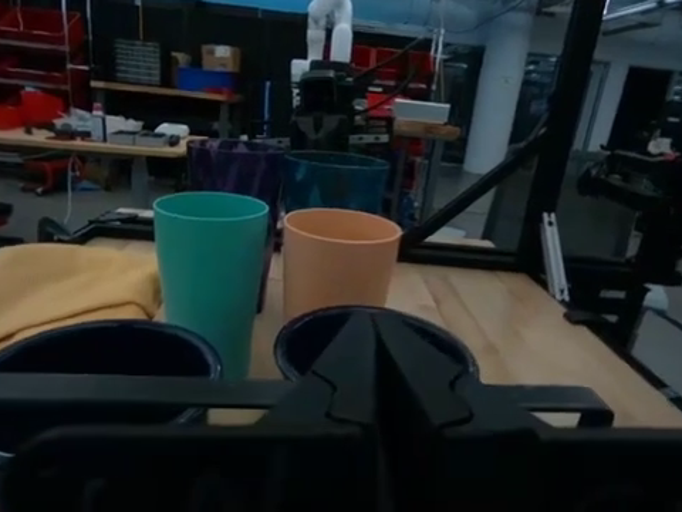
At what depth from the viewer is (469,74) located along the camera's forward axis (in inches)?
202.08

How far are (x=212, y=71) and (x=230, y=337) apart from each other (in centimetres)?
470.7

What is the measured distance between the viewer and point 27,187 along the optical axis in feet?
12.800

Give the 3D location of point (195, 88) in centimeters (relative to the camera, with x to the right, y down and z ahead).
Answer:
(-142.6, -163.4, 449.5)

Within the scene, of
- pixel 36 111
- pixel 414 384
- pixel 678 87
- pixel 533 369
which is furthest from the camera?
pixel 678 87

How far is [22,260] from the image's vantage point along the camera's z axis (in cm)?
49.7

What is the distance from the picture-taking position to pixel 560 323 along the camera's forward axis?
61.2 centimetres

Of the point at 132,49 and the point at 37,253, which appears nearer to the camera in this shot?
the point at 37,253

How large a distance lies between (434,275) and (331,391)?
0.687 metres

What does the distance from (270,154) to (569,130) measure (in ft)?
1.747

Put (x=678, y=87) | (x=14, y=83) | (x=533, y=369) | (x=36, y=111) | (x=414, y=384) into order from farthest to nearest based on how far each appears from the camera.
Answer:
(x=678, y=87), (x=14, y=83), (x=36, y=111), (x=533, y=369), (x=414, y=384)

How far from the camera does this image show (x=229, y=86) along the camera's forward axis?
4.552 m

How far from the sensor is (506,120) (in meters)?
5.227

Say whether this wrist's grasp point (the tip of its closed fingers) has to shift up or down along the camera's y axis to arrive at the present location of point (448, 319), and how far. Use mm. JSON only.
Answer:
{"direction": "down", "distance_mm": 60}

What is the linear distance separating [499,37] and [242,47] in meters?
2.784

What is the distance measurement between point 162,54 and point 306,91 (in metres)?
4.595

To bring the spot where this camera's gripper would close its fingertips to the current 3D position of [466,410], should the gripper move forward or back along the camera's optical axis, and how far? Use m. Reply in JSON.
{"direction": "back", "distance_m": 0.047}

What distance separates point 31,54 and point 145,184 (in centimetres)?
305.7

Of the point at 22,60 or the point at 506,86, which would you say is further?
the point at 506,86

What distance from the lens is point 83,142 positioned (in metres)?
2.109

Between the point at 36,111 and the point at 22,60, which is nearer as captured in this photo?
the point at 36,111

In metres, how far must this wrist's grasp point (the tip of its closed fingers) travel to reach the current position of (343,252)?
0.168

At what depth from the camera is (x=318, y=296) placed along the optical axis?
0.288 meters

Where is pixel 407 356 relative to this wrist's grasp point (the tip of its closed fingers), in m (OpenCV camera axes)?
(0.002, -0.003, -0.028)

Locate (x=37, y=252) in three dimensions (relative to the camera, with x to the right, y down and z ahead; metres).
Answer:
(-0.343, -0.004, 0.514)

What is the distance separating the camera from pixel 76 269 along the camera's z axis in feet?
1.677

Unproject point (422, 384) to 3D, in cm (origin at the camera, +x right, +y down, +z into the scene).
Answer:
(1.2, 2.0, 7.0)
